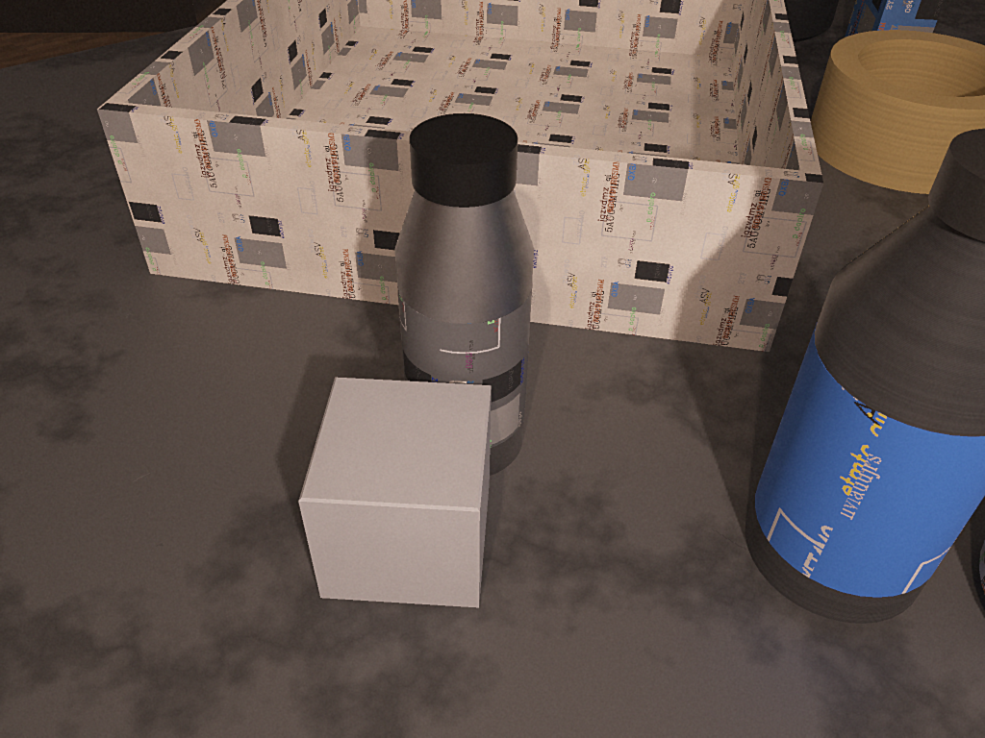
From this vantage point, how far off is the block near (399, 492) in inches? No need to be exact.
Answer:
About 9 inches
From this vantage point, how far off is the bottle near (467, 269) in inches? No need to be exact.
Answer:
About 9 inches
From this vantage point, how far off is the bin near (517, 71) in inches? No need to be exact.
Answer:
About 22 inches
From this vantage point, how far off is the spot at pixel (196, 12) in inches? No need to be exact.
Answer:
About 92 inches
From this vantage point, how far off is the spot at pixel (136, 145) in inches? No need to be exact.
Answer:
About 13 inches
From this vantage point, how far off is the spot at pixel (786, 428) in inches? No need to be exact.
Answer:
About 10 inches
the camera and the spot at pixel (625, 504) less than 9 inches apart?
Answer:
Nope
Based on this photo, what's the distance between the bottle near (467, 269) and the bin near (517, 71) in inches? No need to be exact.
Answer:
About 14 inches
